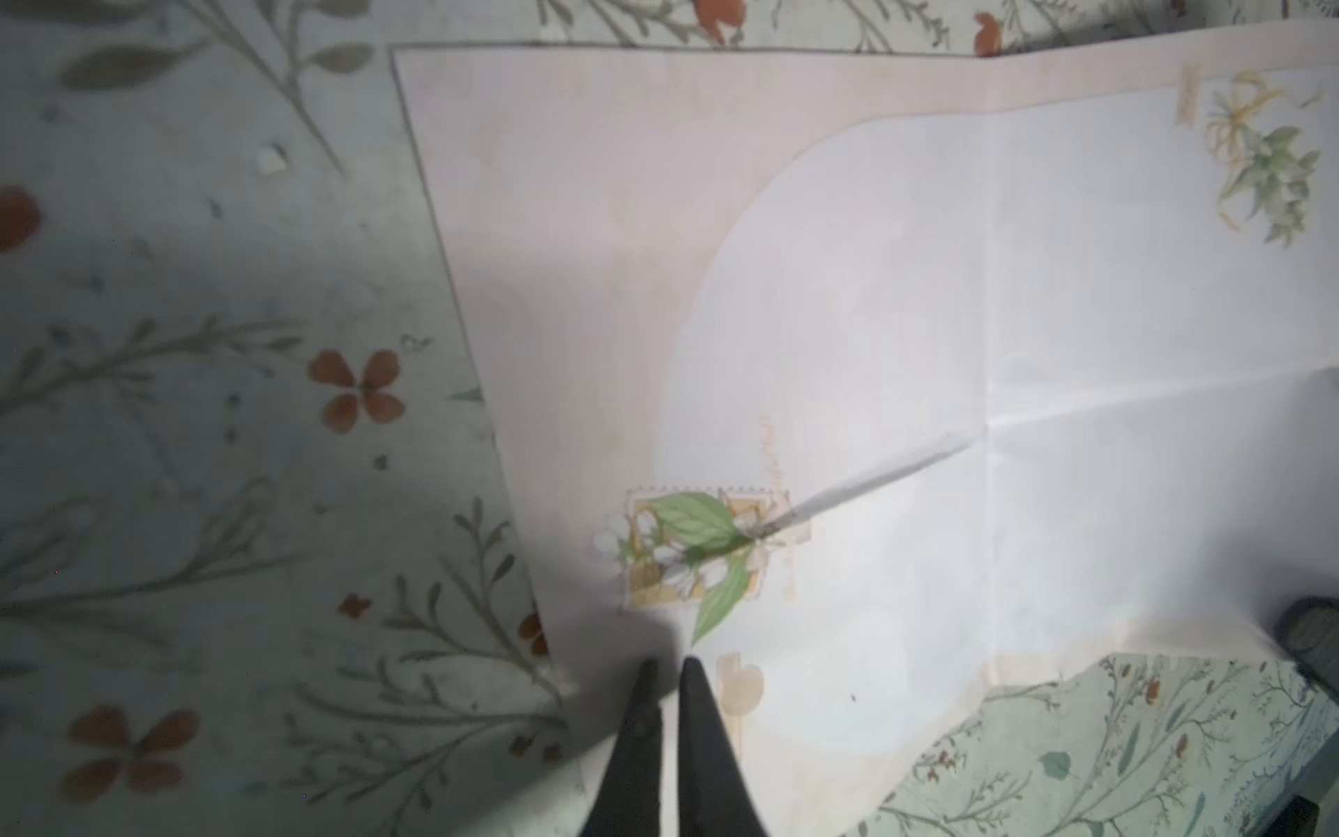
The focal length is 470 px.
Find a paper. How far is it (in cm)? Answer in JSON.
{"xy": [788, 266], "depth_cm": 9.8}
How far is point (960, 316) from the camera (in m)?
0.117
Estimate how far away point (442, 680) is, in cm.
8.0
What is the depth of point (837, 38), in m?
0.097
